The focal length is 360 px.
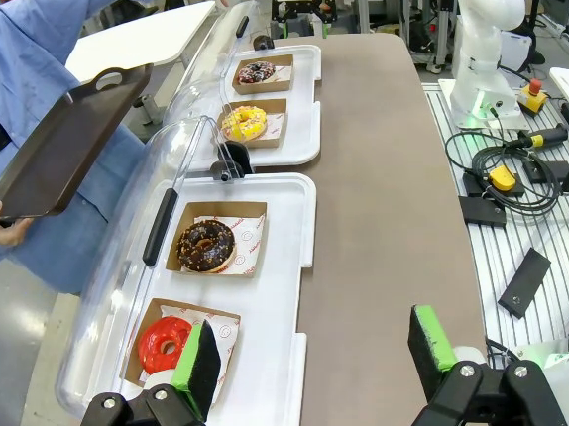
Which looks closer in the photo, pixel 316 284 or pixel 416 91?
pixel 316 284

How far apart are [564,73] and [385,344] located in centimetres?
112.2

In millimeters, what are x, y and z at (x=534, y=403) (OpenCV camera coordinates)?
(66, 50, 68)

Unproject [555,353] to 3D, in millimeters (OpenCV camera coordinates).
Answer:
(487, 248, 476)

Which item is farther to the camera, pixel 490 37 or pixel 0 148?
pixel 490 37

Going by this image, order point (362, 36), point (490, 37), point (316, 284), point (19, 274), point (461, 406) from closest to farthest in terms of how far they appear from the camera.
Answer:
1. point (461, 406)
2. point (316, 284)
3. point (490, 37)
4. point (362, 36)
5. point (19, 274)

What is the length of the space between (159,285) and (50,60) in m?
0.451

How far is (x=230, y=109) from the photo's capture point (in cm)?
76.1

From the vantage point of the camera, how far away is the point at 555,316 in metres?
0.533

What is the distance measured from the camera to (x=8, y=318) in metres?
1.532

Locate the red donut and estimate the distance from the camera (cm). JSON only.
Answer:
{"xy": [166, 344], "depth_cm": 44.6}

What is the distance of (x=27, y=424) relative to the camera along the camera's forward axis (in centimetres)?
114.5

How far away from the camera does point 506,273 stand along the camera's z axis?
0.614 m

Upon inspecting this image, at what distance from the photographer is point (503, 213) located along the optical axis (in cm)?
67.7

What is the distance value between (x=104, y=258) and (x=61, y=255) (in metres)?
0.260

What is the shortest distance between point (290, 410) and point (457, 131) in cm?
80.2

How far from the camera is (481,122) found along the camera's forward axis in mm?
855

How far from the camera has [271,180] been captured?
614 mm
